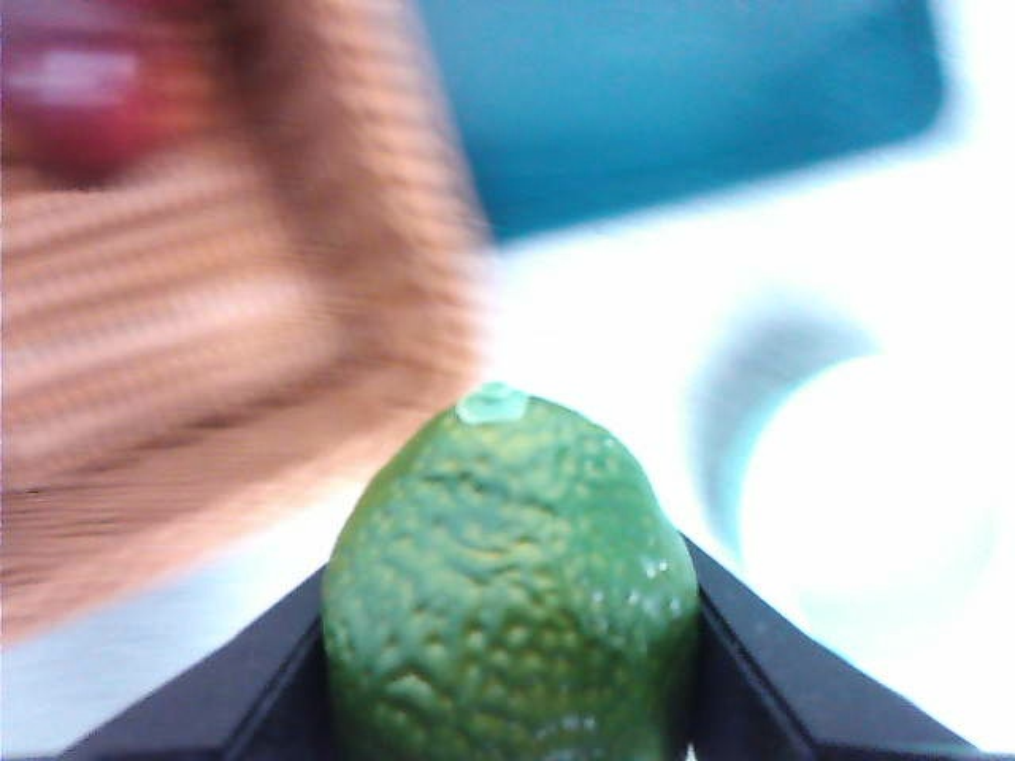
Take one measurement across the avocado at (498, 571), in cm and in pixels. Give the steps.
Physical span ~ 4.6 cm
Endpoints: (325, 571), (695, 571)
Span in the image = 695 - 325 = 370 px
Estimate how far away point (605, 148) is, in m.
0.305
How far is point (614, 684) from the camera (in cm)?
7.6
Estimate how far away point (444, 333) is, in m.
0.235
